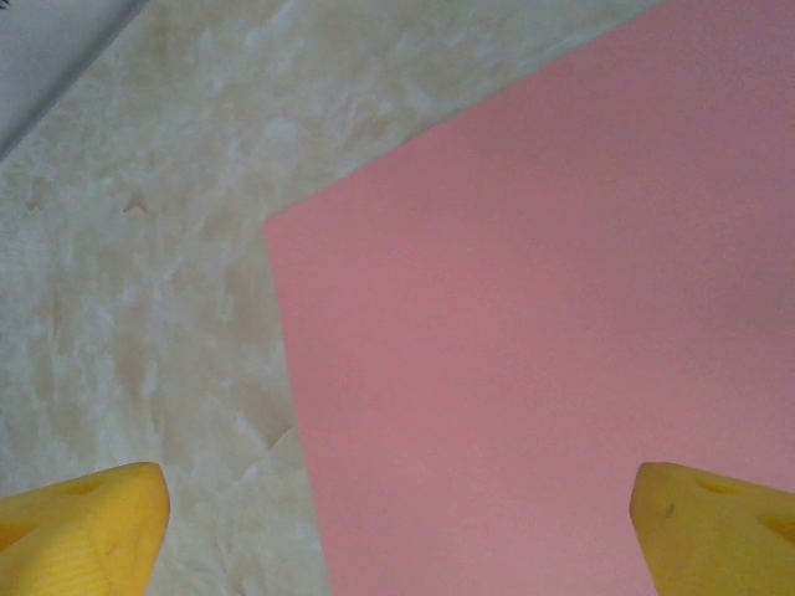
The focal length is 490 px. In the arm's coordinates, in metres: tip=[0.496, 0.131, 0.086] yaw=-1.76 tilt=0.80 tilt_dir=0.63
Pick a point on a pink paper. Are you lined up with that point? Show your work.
Pink paper: at (539, 303)
Going straight down, the gripper lands at: (537, 429)
Gap right in the image: about 0.003 m
Gap up in the image: about 0.039 m
Image right, in the arm's axes = (cos(yaw), sin(yaw)) = (cos(-1.76), sin(-1.76)) = (-0.188, -0.982)
Image up, in the arm's axes = (-sin(yaw), cos(yaw)) = (0.982, -0.188)
Move = gap right * image right + gap up * image up = 0.003 * (-0.188, -0.982) + 0.039 * (0.982, -0.188) = (0.038, -0.010) m
New position = tip + move = (0.496, 0.131) + (0.038, -0.010) = (0.534, 0.121) m
Distance to move = sqrt(0.038^2 + (-0.010)^2) = 0.039 m
Lined up (within 0.02 m)? 0.039 >= 0.02, so no
